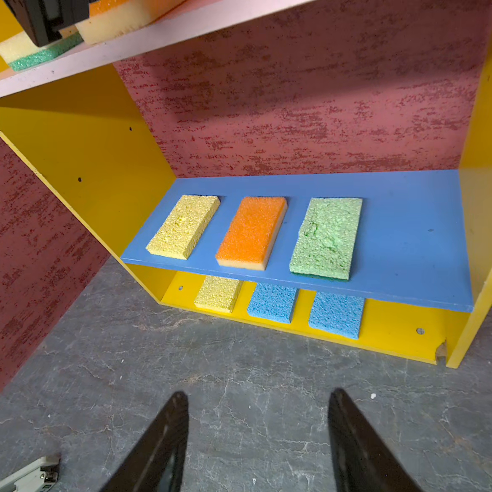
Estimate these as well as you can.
Quick one: fingertip distance to the pale yellow sponge near (173, 243)? Answer: 36.9 cm
Along the approach axis only, how far from the fingertips to the orange sponge near (246, 246)? Answer: 27.9 cm
Sideways adjustment for the orange sponge near (246, 246)? Answer: 1.2 cm left
